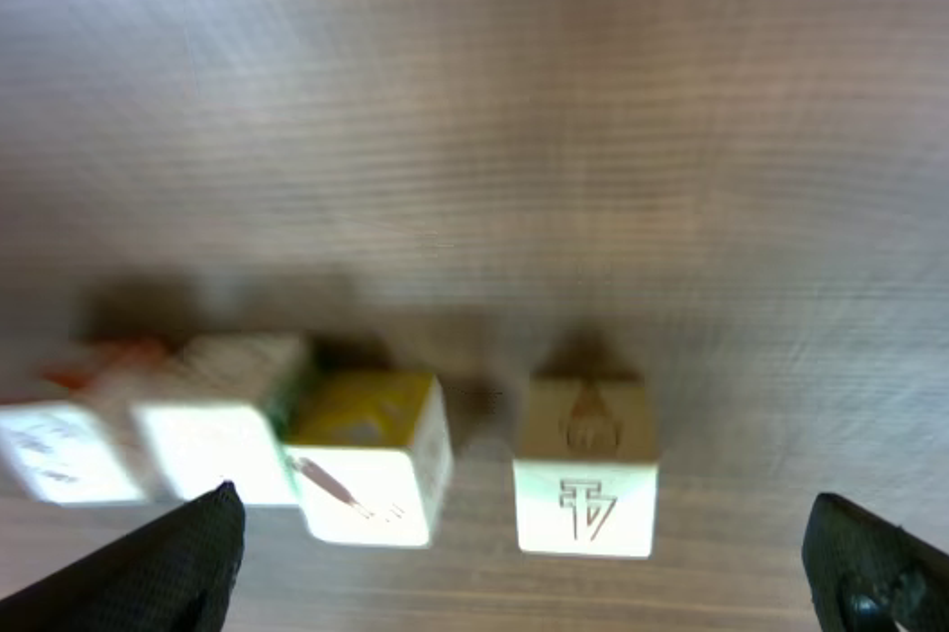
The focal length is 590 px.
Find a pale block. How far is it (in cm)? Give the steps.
Position in the image: (587, 434)
Edge pixels: (581, 553), (590, 382)
Apparent size = sqrt((590 - 581)**2 + (553 - 382)**2) = 171 px
Physical size ~ 4.1 cm
Depth = focal length * physical size / apparent size = 590 * 4.1 / 171 = 14.1 cm
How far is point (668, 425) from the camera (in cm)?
15.5
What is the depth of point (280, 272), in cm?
14.6
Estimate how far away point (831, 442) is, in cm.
15.2
